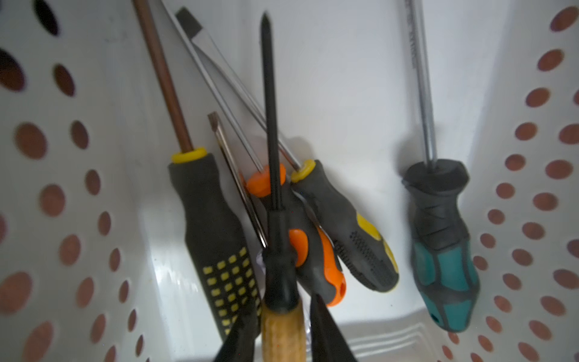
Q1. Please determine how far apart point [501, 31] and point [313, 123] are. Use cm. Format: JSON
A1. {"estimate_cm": 10.8}

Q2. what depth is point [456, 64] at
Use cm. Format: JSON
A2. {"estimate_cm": 10.8}

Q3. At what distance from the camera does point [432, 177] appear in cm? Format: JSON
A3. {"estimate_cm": 10.1}

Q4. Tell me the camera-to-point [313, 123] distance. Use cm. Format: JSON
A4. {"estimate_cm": 10.3}

